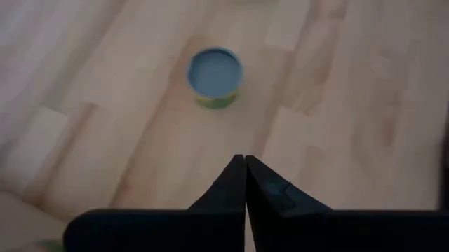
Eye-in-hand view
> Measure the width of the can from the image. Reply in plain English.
About 2.4 inches, judging by the image.
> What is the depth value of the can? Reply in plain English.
The can sits about 10.4 inches away.
